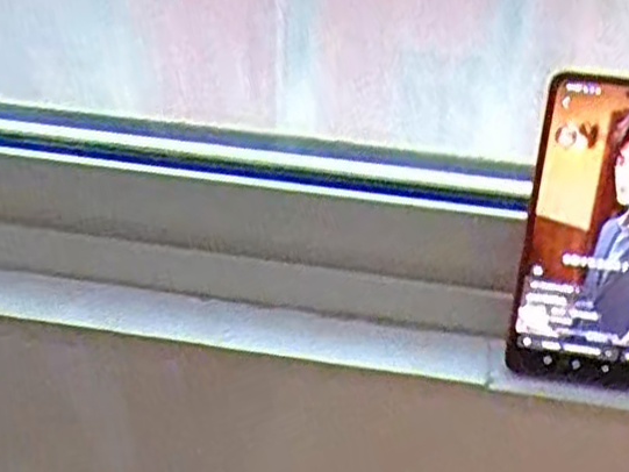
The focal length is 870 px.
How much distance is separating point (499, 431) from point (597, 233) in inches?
5.76

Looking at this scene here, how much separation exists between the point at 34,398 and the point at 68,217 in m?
0.119

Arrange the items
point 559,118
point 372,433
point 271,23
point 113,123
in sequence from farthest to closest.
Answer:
point 113,123
point 372,433
point 271,23
point 559,118

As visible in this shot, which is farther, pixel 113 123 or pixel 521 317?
pixel 113 123

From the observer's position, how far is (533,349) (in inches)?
18.47

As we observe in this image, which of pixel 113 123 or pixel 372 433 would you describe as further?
pixel 113 123

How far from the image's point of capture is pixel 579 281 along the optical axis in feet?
1.486

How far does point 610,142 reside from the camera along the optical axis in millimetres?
430

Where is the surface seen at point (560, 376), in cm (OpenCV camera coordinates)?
(13.4, 7.6, 47.1)

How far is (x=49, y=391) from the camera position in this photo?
0.561m

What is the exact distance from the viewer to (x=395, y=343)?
1.635 feet

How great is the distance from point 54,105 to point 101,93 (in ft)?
0.225

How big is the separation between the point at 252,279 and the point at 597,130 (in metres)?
0.216

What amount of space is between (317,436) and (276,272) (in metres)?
0.101

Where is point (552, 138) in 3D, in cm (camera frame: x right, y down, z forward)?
(11.9, -4.8, 43.1)

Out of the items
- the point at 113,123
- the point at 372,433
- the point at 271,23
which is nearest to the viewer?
the point at 271,23

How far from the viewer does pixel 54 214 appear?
540 millimetres

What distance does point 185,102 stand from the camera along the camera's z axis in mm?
626

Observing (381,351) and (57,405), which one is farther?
(57,405)

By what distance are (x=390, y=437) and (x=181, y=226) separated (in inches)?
7.02

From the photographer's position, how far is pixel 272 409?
1.698 ft

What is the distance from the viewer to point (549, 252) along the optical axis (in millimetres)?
451

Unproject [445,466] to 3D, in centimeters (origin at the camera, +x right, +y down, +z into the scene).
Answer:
(8.1, 14.2, 53.7)
